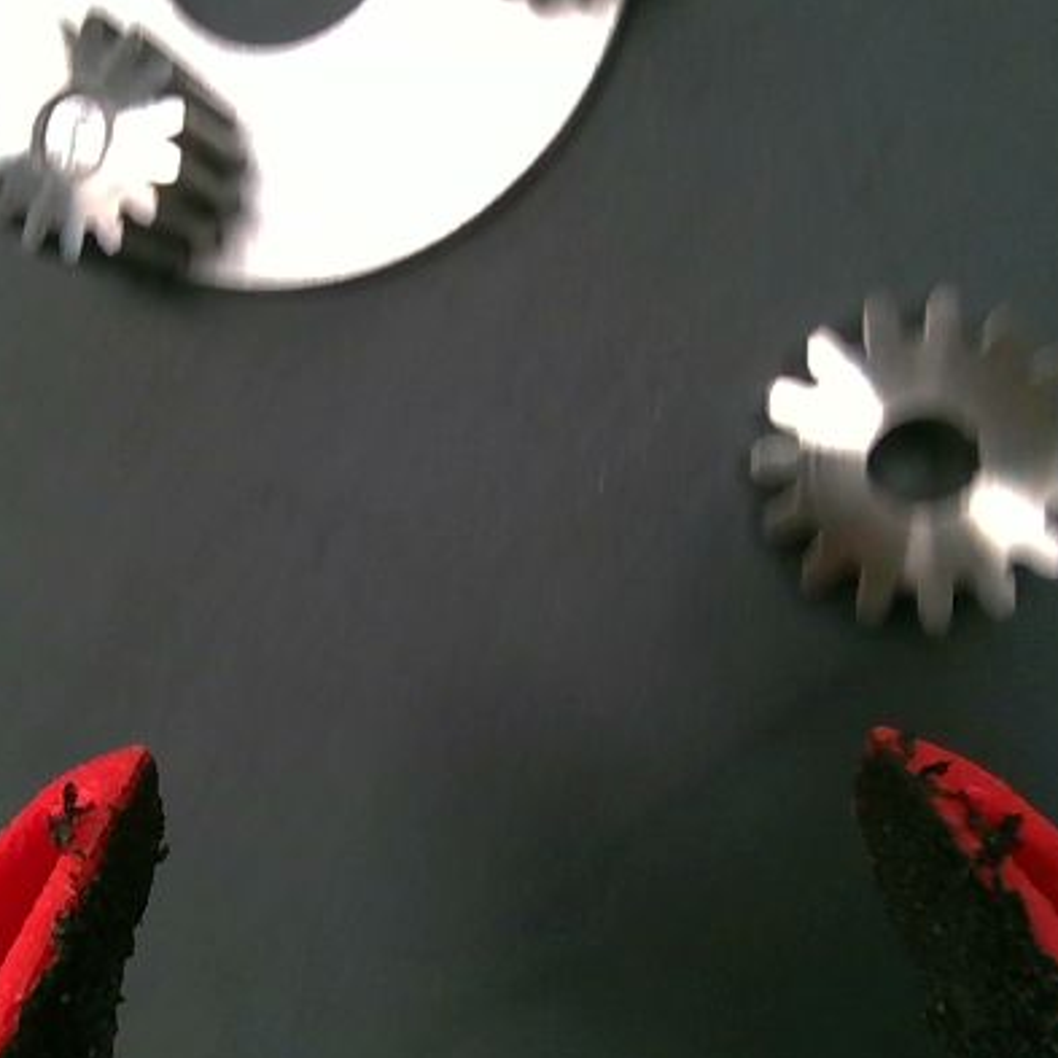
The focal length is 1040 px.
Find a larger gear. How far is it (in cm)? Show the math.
Location: (924, 459)
Edges: (859, 596), (1000, 314)
Span in the image = sqrt((1000 - 859)**2 + (596 - 314)**2) = 315 px
Actual span ~ 5.4 cm
Depth = focal length * actual span / span in the image = 1040 * 5.4 / 315 = 17.8 cm
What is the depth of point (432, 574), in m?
0.201
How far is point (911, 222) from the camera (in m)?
0.181
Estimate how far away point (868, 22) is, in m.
0.183
